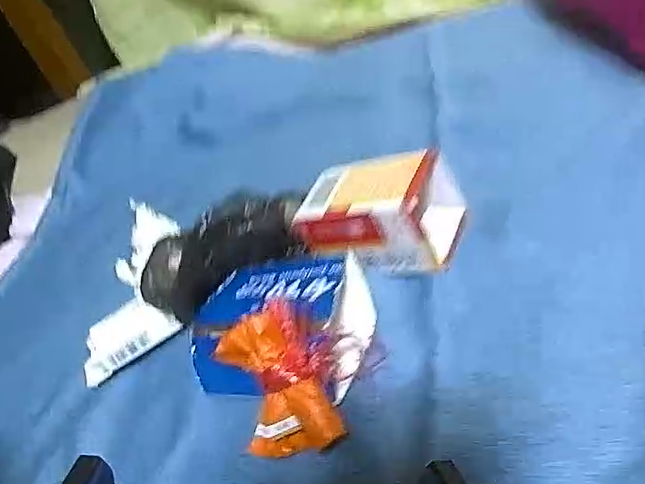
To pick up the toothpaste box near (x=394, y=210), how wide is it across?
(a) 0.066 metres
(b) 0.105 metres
(a)
